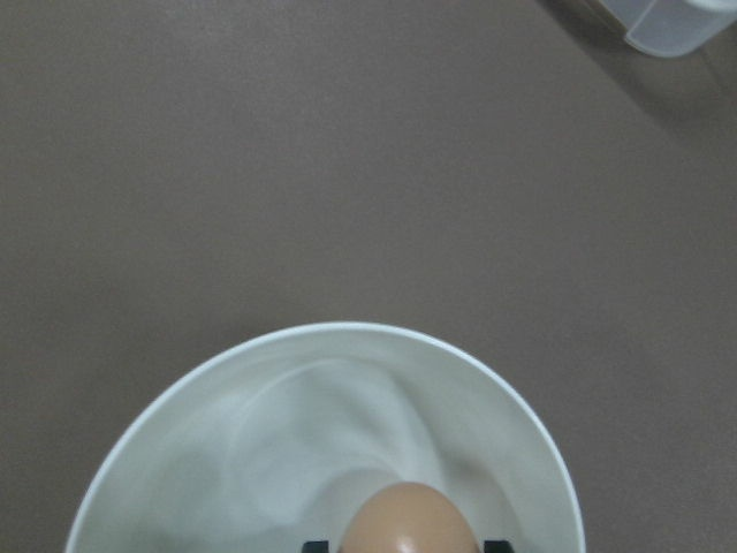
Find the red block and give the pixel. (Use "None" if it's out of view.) None
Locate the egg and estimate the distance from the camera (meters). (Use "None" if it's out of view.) 405,521, 0.147 meters
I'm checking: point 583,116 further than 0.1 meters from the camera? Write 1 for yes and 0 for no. 1
